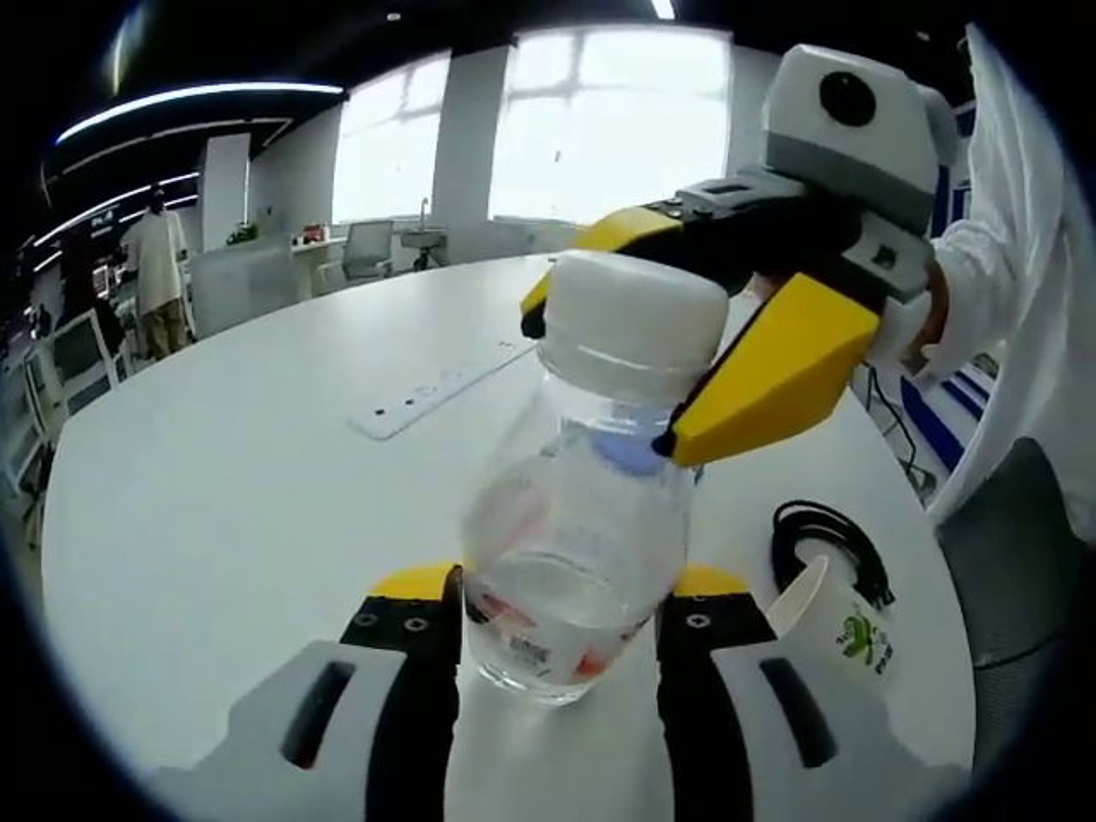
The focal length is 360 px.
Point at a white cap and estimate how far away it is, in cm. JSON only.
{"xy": [634, 326], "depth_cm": 5.1}
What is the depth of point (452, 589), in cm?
9.3
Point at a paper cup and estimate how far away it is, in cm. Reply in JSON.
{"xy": [819, 615], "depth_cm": 10.9}
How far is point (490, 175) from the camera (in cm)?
241.3
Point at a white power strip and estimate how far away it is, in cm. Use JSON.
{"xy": [389, 411], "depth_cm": 32.4}
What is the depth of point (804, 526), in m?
0.23
